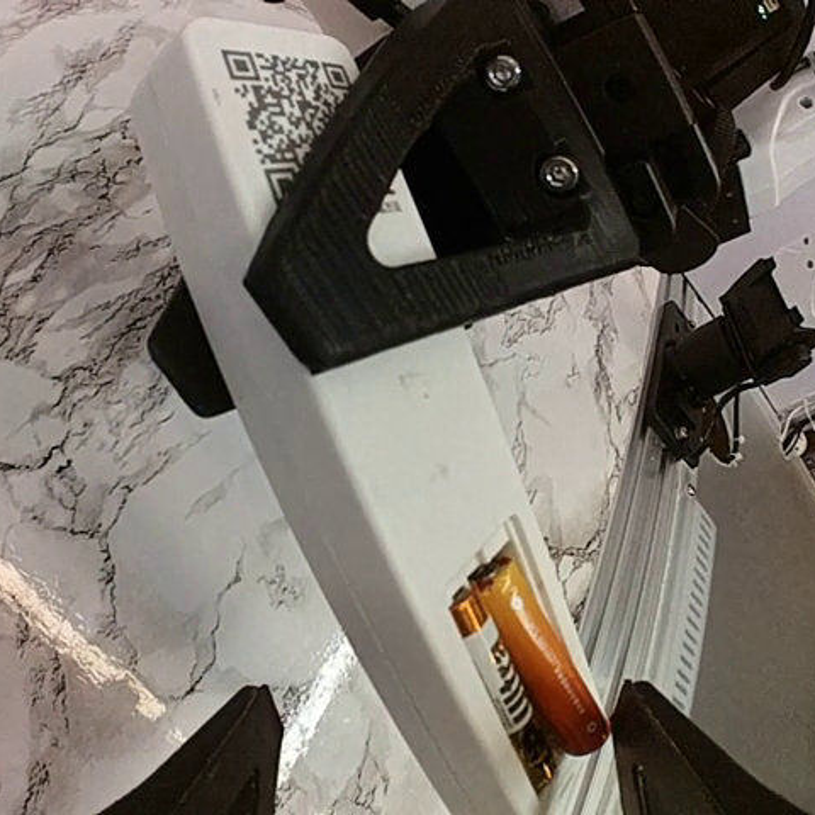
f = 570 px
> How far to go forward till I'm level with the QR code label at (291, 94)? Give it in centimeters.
That'd be 2.0 cm.
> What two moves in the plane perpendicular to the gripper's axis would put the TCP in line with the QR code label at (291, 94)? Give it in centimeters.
The gripper should go 2.2 cm left and 10.0 cm up.
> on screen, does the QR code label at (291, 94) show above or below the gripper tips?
In the image, the QR code label at (291, 94) is above the gripper tips.
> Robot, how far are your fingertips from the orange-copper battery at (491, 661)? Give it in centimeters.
Estimated at 1.9 cm.
